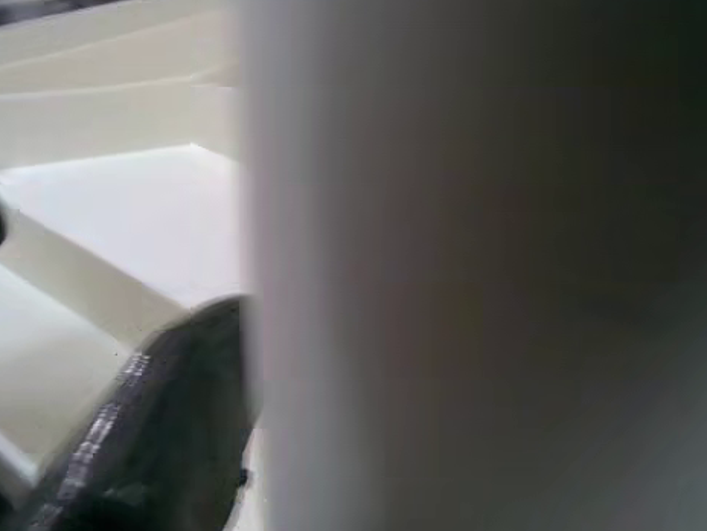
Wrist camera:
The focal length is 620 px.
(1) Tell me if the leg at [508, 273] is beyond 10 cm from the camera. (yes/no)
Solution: No
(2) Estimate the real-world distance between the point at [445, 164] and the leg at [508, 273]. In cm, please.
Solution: 1.1
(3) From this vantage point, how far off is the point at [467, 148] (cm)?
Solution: 4.8
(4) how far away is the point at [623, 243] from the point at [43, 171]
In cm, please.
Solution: 23.6
